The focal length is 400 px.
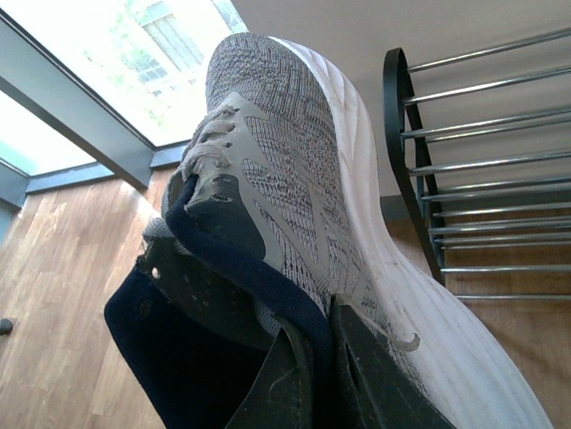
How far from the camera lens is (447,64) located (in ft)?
1.685

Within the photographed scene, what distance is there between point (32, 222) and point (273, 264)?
72.97 inches

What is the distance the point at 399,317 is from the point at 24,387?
1.450 metres

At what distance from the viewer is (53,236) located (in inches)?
59.73

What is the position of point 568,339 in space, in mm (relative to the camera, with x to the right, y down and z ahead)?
(526, 233, 735)

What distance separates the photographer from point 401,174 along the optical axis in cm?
44.9

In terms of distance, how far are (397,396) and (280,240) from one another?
5.5 cm

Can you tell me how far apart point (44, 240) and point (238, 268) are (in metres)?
1.715

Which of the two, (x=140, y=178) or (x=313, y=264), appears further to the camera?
(x=140, y=178)

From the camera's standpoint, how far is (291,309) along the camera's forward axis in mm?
85

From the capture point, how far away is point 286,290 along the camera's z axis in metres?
0.088

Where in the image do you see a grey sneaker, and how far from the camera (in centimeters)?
(280, 158), 13.8 centimeters

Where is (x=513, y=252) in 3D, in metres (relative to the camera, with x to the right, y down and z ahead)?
(0.478, 0.081, 0.833)

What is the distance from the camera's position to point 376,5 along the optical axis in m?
0.489

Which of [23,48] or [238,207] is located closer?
[238,207]

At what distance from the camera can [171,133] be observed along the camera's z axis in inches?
56.22

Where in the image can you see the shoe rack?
(479, 169)

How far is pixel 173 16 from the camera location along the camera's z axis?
1.017 m
